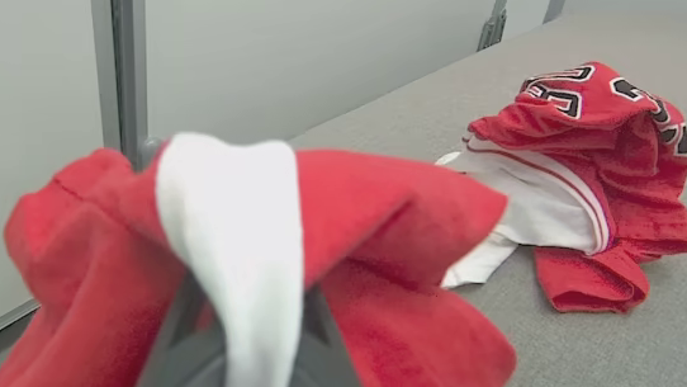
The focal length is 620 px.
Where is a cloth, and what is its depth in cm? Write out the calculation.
Position in the image: (583, 151)
Endpoints: (564, 71), (574, 309)
Span in pixels = sqrt((574 - 564)**2 + (309 - 71)**2) = 238 px
Actual span ~ 17.3 cm
Depth = focal length * actual span / span in pixels = 620 * 17.3 / 238 = 45.1 cm
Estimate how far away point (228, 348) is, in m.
0.078
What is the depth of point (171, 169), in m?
0.093
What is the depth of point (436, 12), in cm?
128.4
